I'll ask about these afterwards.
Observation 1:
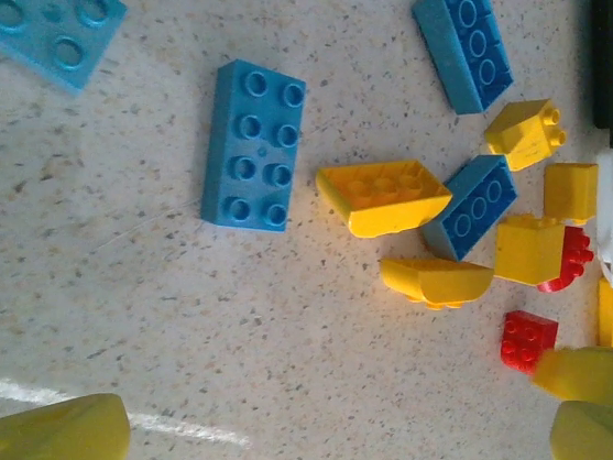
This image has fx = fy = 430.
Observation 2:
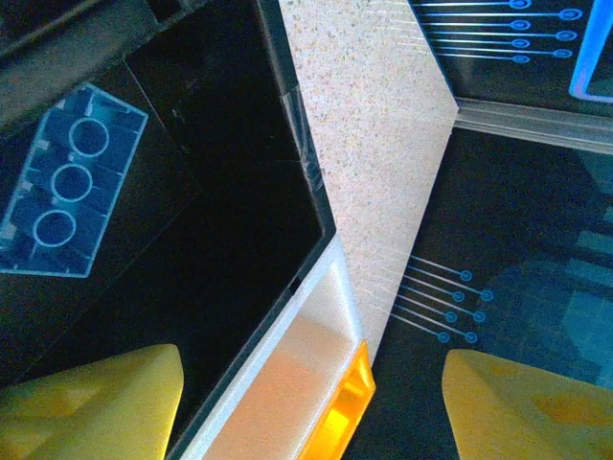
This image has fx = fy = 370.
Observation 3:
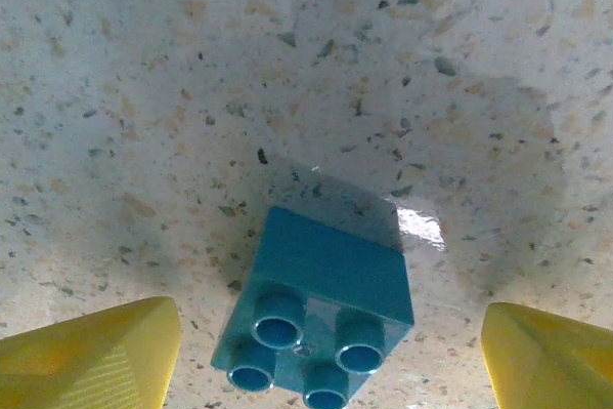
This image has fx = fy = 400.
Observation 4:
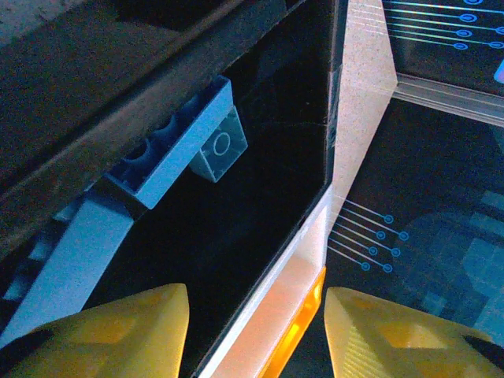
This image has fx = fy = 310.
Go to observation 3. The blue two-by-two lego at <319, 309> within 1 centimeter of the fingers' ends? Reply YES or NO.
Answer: NO.
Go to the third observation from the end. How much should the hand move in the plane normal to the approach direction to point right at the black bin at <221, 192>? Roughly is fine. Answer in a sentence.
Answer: Depth aside, aligning with the black bin at <221, 192> needs a move of 5 centimeters to the left and 1 centimeter up.
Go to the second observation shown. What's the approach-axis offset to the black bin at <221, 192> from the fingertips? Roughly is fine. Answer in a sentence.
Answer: The fingertips would draw even with the black bin at <221, 192> after a forward move of 10 centimeters.
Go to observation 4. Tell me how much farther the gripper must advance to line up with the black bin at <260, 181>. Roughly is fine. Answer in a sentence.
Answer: The axial distance from the jaws to the black bin at <260, 181> is 9 centimeters.
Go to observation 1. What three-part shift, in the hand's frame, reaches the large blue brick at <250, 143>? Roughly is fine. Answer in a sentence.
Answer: The hand-frame displacement from the fingertips to the large blue brick at <250, 143> is 4 centimeters to the left, 4 centimeters up and 10 centimeters forward.
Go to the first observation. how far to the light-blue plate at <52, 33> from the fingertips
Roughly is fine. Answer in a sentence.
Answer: Measured at the fingertips, my distance to the light-blue plate at <52, 33> is 14 centimeters.
